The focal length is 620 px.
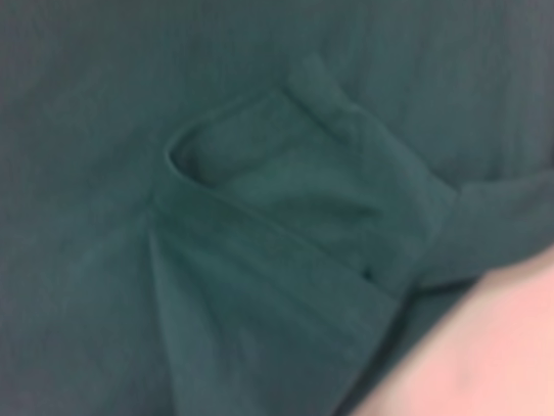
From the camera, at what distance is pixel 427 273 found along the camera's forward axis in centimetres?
24.6

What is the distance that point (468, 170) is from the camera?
0.873 feet

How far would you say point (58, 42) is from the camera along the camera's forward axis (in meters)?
0.251

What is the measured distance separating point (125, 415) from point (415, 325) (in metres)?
0.110

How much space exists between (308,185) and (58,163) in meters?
0.096

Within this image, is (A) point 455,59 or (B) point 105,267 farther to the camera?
(A) point 455,59

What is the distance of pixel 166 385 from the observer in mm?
214

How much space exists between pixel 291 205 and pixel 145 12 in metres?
0.105

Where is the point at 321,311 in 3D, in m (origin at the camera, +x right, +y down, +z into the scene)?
(0.017, 0.038, 0.231)

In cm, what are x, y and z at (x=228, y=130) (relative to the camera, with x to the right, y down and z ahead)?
(-2.0, -3.2, 25.2)

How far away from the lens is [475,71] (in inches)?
11.10

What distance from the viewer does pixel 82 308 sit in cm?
21.6

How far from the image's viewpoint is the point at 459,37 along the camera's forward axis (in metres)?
0.287

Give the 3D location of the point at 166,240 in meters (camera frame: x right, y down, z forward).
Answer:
(-0.042, 0.012, 0.232)

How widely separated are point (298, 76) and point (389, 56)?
0.140ft

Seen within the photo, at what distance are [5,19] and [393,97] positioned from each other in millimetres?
163

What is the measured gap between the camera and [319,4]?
11.04 inches

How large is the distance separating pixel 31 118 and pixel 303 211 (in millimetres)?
110

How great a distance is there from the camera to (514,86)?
28.3 cm
